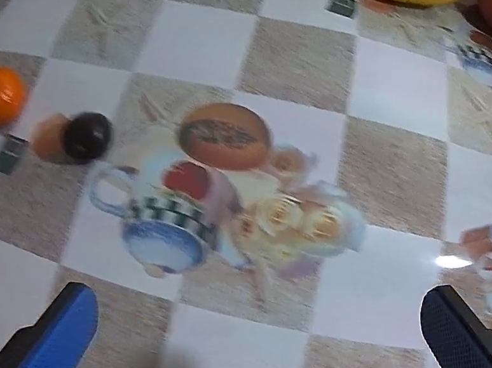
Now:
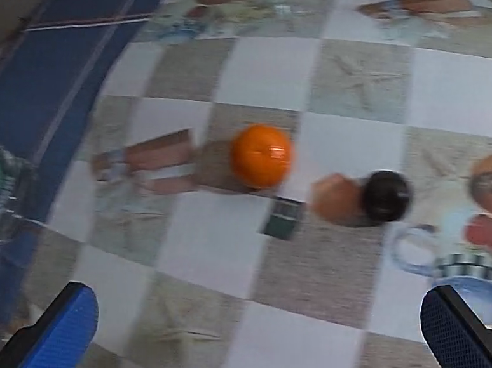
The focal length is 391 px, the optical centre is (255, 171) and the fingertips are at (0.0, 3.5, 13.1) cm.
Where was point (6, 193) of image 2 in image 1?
out of view
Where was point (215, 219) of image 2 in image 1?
out of view
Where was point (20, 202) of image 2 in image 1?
out of view
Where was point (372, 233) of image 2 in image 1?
[75, 171]
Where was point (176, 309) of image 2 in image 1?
out of view
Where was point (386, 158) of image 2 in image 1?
[106, 101]
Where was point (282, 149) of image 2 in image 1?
[14, 90]
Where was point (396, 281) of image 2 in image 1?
[92, 219]
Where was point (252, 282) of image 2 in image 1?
out of view
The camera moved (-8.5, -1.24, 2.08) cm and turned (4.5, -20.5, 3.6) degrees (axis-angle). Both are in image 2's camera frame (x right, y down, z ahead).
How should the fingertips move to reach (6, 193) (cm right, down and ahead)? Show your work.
In image 1: out of view, so can't triangulate
Depth by eye ≈ 26.9 cm
Right of the camera ≈ -20.2 cm
Down from the camera ≈ 1.8 cm
Offset = (right, down, depth) - fingertips = (-20.2, 1.8, 26.9) - (0.0, 3.5, 13.1) = (-20.2, -1.7, 13.8) cm
Would the fingertips close on that exact spot? no
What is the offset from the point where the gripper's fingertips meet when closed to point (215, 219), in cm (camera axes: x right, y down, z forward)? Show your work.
In image 1: out of view, so can't triangulate
Depth by eye ≈ 23.6 cm
Right of the camera = (x - centre x) * depth / focal length = (215 - 255) * 23.6 / 391 = -2.4 cm
Down from the camera = (y - centre y) * depth / focal length = (219 - 171) * 23.6 / 391 = 2.9 cm
Offset = (right, down, depth) - fingertips = (-2.4, 2.9, 23.6) - (0.0, 3.5, 13.1) = (-2.4, -0.6, 10.5) cm
Would the fingertips close on that exact spot? no
